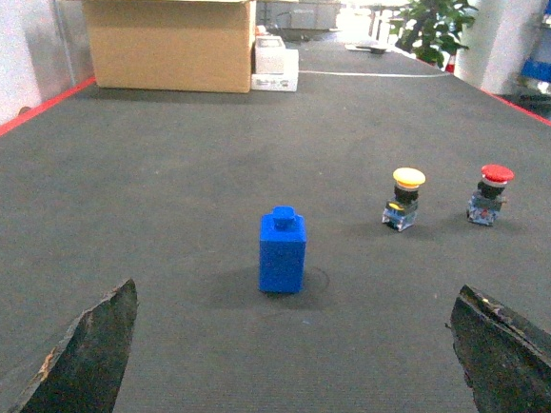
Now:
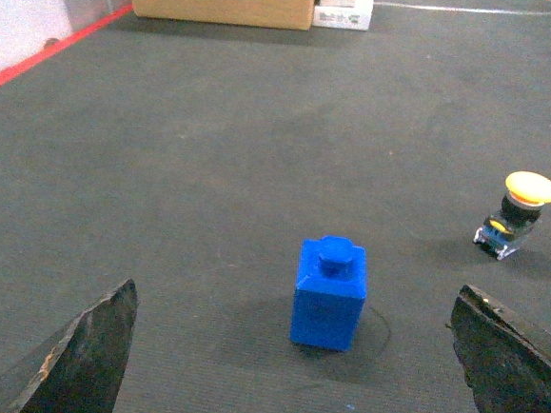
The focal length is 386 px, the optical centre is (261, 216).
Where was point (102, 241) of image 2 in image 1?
[104, 245]
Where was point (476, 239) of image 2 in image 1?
[383, 220]
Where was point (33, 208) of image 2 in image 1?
[41, 229]
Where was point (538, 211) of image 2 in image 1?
[416, 192]
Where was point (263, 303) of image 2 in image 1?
[236, 271]
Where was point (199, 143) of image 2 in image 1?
[170, 176]
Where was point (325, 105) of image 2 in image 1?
[268, 145]
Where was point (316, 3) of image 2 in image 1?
[252, 72]
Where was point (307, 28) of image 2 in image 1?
[247, 91]
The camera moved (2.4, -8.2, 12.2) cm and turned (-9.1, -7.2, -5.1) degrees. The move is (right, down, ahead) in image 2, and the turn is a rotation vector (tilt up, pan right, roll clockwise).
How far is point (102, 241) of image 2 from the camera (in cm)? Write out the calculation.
Match in image 1: (104, 245)
Lens distortion: small
Without the rotation = (104, 245) rotated by (9.1, 7.2, 5.1) degrees = (158, 172)
Disparity in y = 172 − 241 = -69 px
Pixels from centre = 172 − 216 = -44 px
Depth = (focal length × move down − pixels from centre × move ahead) / disparity = (386 × (-8.2) − (-44) × 12.2) / (-69) = (-3165.2 − (-536.8)) / (-69) = -2628.4 / (-69) = 38.1 cm
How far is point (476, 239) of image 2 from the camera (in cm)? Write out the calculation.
Match in image 1: (383, 220)
Lens distortion: small
Without the rotation = (383, 220) rotated by (9.1, 7.2, 5.1) degrees = (442, 171)
Disparity in y = 171 − 239 = -68 px
Pixels from centre = 171 − 216 = -45 px
Depth = (focal length × move down − pixels from centre × move ahead) / disparity = (386 × (-8.2) − (-45) × 12.2) / (-68) = (-3165.2 − (-549)) / (-68) = -2616.2 / (-68) = 38.5 cm
